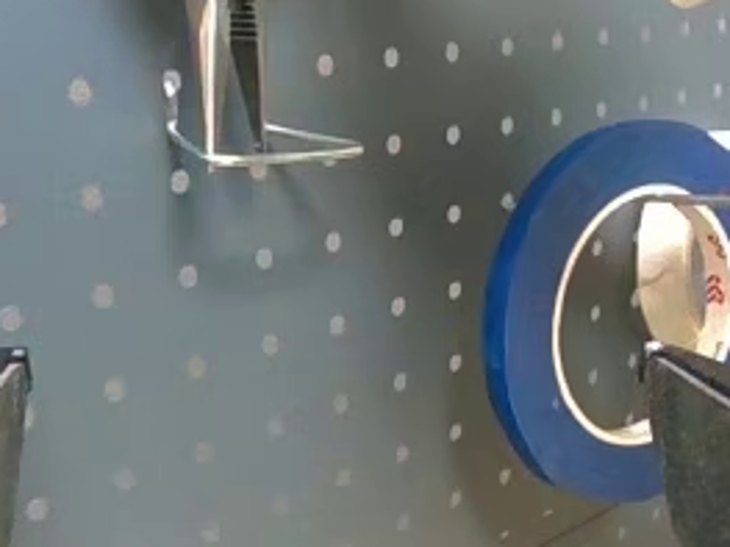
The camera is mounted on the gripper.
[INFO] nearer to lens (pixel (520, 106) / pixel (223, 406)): Pixel (223, 406).
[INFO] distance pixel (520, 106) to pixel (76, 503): 0.19 m.
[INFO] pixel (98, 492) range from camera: 0.27 m.
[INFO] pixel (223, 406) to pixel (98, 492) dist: 0.04 m.
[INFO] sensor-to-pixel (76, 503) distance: 0.27 m.
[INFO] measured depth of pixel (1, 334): 0.24 m.
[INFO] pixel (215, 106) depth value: 0.26 m.
